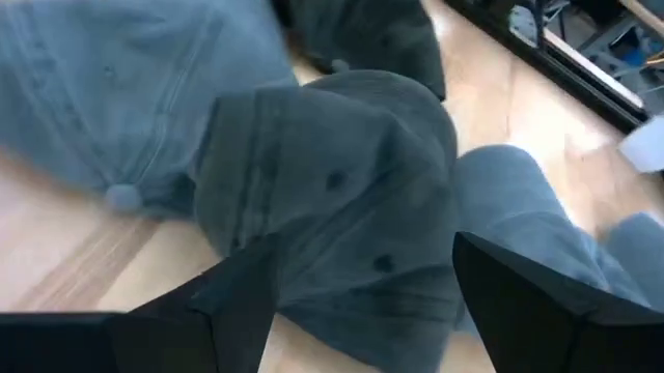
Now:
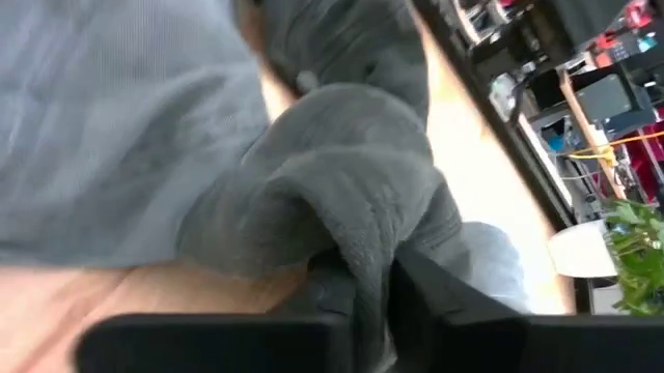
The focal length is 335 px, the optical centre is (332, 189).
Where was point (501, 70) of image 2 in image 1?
[512, 3]
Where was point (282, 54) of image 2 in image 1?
[318, 55]
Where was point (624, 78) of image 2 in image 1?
out of view
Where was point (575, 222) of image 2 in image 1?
[648, 121]
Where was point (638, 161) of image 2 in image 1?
out of view
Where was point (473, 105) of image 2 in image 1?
[498, 44]
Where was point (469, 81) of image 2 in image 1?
[485, 24]
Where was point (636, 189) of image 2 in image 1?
out of view
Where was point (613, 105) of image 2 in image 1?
out of view
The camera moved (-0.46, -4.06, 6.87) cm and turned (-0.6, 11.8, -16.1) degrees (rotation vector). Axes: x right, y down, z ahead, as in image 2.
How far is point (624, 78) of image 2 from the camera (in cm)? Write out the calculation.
Match in image 1: out of view, so can't triangulate
Depth by eye ≈ 162.3 cm
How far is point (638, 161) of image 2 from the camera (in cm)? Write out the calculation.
Match in image 1: out of view, so can't triangulate
Depth by eye ≈ 333.5 cm
